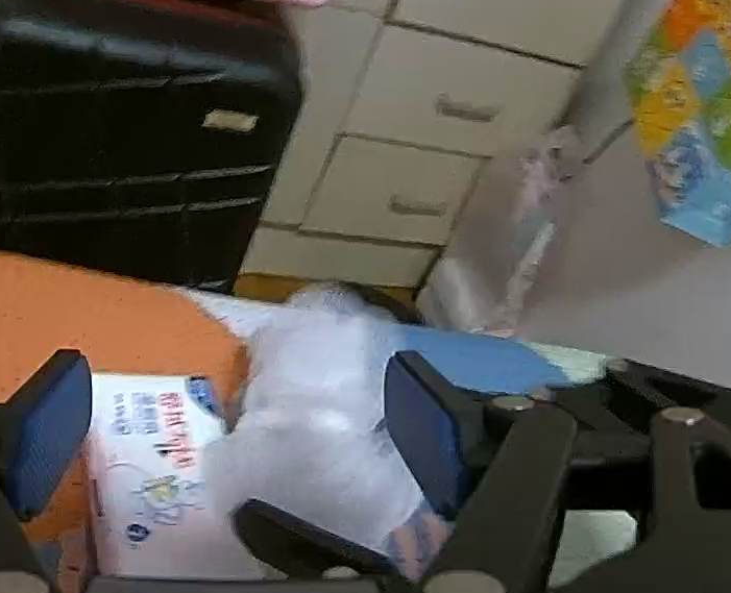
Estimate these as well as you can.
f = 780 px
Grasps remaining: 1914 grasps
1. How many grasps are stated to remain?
1914 grasps
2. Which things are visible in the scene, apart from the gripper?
A white packet with printed text, a fluffy or filmy white item, a black ridged case, pale drawers and a multicoloured item at the right are visible.
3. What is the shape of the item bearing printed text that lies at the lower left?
Rectangular
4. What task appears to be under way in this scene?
The gripper appears to be positioned over items on a colourful surface, possibly to pick one up.
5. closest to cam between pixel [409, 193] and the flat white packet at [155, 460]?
flat white packet at [155, 460]
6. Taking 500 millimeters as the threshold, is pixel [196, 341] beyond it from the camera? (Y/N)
N.
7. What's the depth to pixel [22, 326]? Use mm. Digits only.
259
